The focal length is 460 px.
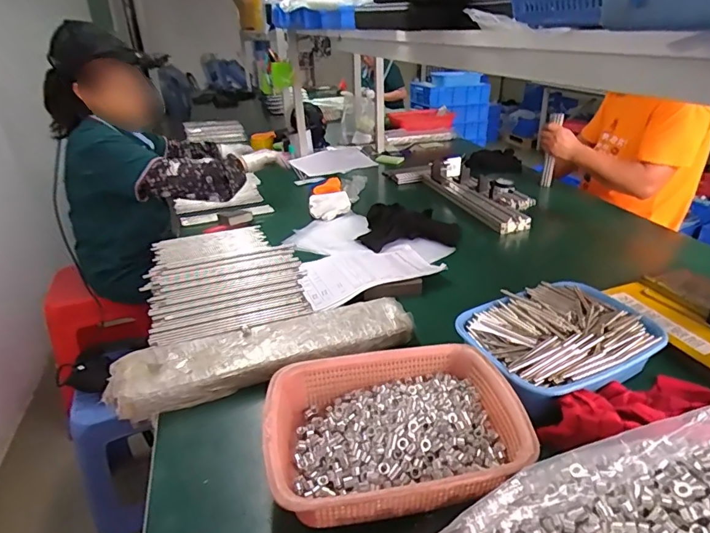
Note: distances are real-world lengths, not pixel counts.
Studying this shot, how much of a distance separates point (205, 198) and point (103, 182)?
0.231 meters

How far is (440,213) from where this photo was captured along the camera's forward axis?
1.429 m

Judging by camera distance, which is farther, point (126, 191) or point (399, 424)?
point (126, 191)

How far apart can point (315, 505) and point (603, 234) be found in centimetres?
122.6

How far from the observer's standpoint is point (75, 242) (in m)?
1.282

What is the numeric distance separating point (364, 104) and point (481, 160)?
0.707m

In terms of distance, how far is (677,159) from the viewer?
4.043 ft

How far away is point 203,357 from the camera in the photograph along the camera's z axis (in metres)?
0.686

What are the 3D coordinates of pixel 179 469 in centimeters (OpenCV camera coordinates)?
(-20.6, 23.9, 55.4)

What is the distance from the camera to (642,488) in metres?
0.379

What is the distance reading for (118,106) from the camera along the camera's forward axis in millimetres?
1225

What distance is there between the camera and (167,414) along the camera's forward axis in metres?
0.640

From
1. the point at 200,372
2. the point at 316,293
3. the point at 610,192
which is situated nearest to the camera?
the point at 200,372

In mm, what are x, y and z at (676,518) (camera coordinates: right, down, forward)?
(266, 208, 357)

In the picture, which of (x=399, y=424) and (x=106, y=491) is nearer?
(x=399, y=424)

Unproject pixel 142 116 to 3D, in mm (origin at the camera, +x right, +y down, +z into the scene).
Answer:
(-583, -415, 1311)

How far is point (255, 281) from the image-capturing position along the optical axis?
816 mm

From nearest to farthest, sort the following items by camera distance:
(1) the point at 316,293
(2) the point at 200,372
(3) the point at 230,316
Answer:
(2) the point at 200,372, (3) the point at 230,316, (1) the point at 316,293

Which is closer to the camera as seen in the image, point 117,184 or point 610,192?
point 117,184

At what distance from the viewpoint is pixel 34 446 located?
1.510 meters

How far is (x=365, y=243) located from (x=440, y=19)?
0.554m

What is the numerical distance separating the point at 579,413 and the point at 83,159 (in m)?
1.200

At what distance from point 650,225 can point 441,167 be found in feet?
2.065
